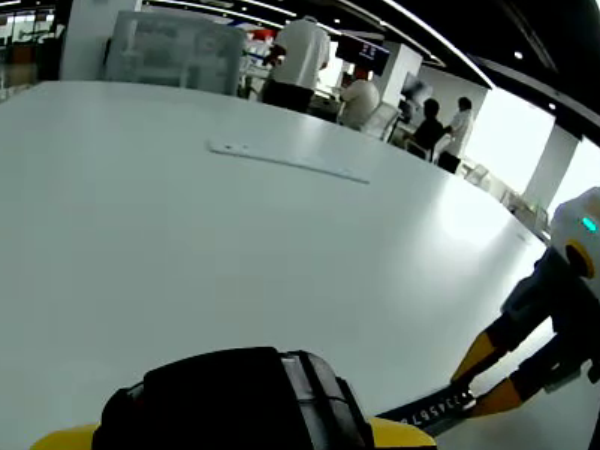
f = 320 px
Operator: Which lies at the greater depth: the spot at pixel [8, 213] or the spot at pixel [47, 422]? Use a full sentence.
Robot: Comparing the spot at pixel [47, 422] and the spot at pixel [8, 213], the more distant object is the spot at pixel [8, 213].
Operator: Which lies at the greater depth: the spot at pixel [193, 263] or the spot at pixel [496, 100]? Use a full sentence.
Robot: Comparing the spot at pixel [496, 100] and the spot at pixel [193, 263], the more distant object is the spot at pixel [496, 100].
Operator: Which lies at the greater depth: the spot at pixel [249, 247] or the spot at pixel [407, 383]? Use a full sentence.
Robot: Comparing the spot at pixel [407, 383] and the spot at pixel [249, 247], the more distant object is the spot at pixel [249, 247].
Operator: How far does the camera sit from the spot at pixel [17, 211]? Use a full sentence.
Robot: The spot at pixel [17, 211] lies at roughly 205 millimetres from the camera.
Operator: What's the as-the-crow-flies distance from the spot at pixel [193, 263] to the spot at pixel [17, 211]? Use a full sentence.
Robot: From the spot at pixel [193, 263] to the spot at pixel [17, 211] it is 183 millimetres.
